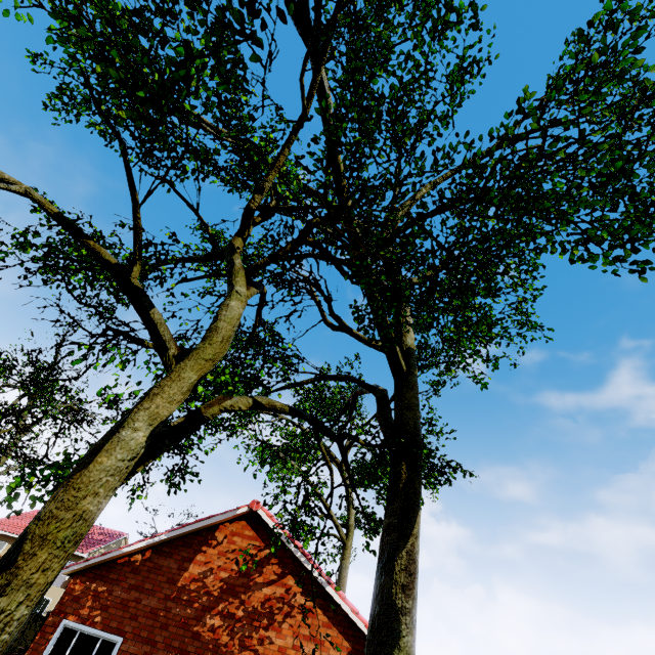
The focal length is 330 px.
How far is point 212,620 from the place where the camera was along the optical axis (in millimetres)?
9609

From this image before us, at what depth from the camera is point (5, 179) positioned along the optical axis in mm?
4805

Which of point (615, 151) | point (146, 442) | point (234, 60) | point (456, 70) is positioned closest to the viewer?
point (146, 442)

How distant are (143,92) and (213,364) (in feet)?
9.86

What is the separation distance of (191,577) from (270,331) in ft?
26.9

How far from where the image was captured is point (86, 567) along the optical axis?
10.5m

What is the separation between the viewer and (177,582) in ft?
33.7

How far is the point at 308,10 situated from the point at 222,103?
249 centimetres

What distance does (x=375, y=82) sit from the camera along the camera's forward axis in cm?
458

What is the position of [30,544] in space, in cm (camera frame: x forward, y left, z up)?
(229, 208, -152)

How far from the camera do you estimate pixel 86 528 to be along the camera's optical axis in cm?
255

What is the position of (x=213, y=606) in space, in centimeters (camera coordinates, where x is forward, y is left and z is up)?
(984, 343, -838)

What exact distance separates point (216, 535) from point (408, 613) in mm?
7869

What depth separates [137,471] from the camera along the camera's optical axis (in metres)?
3.09

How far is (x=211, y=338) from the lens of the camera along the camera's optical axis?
4.09 m

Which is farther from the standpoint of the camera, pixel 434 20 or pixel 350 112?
pixel 434 20

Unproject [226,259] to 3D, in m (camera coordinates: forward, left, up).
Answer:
(5.67, 1.74, 1.18)

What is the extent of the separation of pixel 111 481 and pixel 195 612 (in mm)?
10254

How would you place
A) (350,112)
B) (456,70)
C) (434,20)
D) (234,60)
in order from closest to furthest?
(350,112)
(234,60)
(434,20)
(456,70)

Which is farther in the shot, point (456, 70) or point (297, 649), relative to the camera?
point (456, 70)

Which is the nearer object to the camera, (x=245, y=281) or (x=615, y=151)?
(x=245, y=281)

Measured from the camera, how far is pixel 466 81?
39.4 ft

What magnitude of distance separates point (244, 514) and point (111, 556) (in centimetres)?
422
